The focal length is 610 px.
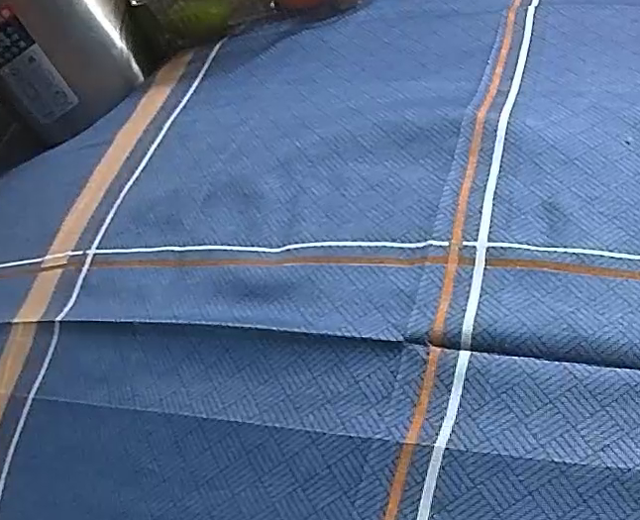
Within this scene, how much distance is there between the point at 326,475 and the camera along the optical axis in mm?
181

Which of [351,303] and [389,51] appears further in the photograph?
[389,51]

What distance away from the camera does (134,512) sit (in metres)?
0.203

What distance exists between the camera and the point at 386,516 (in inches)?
6.51

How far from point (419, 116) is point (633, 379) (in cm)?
15.7

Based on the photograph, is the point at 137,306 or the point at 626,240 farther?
the point at 137,306

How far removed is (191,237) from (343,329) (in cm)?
10.2

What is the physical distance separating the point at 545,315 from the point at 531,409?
0.033m

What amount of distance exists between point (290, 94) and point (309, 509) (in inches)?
8.65

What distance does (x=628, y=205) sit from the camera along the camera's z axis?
0.660ft

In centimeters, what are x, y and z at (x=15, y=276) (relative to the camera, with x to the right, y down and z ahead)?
(-18.3, -0.3, 33.4)

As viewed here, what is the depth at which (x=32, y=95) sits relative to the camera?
390mm

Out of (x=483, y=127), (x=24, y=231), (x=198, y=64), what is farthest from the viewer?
(x=198, y=64)

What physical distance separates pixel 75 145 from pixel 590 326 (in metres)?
0.360

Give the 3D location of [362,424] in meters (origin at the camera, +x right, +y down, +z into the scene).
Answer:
(0.013, 0.051, 0.187)

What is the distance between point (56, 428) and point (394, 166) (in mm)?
181

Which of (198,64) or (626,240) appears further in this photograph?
(198,64)

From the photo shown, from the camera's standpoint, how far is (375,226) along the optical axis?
0.237 m

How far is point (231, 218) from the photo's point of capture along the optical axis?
27.4 cm

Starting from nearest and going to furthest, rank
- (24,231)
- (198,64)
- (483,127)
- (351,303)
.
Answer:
1. (351,303)
2. (483,127)
3. (24,231)
4. (198,64)

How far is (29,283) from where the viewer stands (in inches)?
12.64

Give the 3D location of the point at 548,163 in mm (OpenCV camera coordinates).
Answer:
(86, -41, 227)

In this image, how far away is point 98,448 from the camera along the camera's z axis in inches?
8.97
